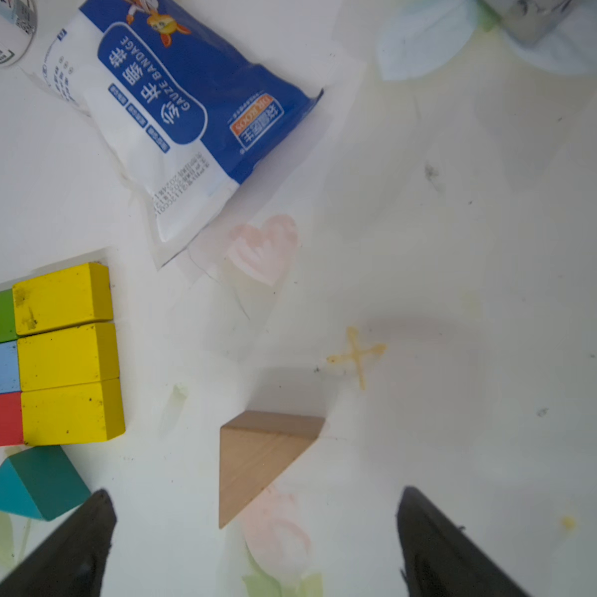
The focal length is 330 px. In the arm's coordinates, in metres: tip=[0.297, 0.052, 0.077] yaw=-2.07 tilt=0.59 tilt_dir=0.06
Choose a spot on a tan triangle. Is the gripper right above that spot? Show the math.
Tan triangle: pixel (260, 455)
Spot straight below the gripper: (291, 450)
Gap right in the image ≈ -0.013 m
Gap up in the image ≈ -0.004 m
Image right, in the arm's axes = (cos(yaw), sin(yaw)) = (cos(-2.07), sin(-2.07)) = (-0.479, -0.878)
Image up, in the arm's axes = (-sin(yaw), cos(yaw)) = (0.878, -0.479)
Move = gap right × image right + gap up × image up = -0.013 × (-0.479, -0.878) + (-0.004) × (0.878, -0.479) = (0.003, 0.013) m
New position = tip + move = (0.297, 0.052) + (0.003, 0.013) = (0.300, 0.065) m
Distance to move = √(0.003² + 0.013²) = 0.013 m
Lined up (within 0.02 m)? 0.013 < 0.02, so yes
